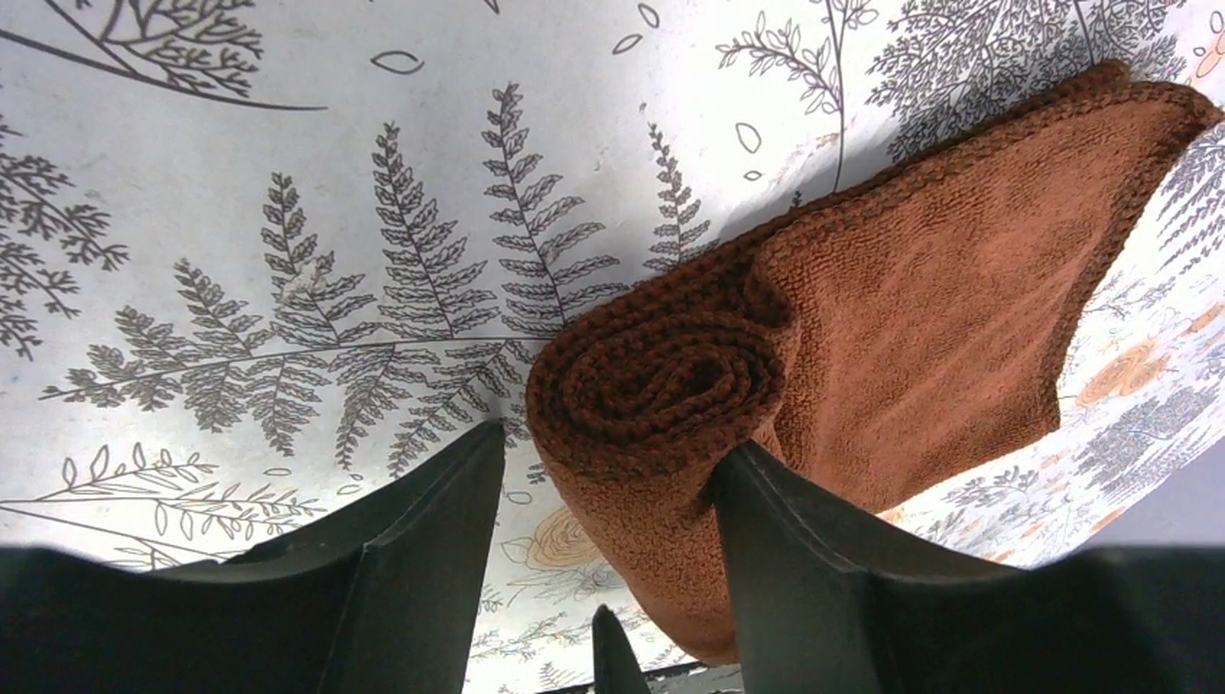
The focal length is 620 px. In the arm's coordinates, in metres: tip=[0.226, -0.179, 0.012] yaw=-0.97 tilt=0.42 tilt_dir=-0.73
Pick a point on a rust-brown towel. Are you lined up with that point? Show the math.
Rust-brown towel: at (853, 340)
Spot straight below the gripper: (604, 434)
Error right in the image ≈ 0.070 m
Error up in the image ≈ 0.007 m
Image right, in the arm's axes = (cos(yaw), sin(yaw)) = (cos(-0.97), sin(-0.97)) = (0.565, -0.825)
Image up, in the arm's axes = (-sin(yaw), cos(yaw)) = (0.825, 0.565)
Move = error right × image right + error up × image up = 0.070 × (0.565, -0.825) + 0.007 × (0.825, 0.565) = (0.045, -0.054) m
Target = tip + move = (0.226, -0.179) + (0.045, -0.054) = (0.271, -0.233) m
Length of the move = √(0.045² + (-0.054)²) = 0.070 m
Lined up (within 0.02 m)? 0.070 ≥ 0.02, so no
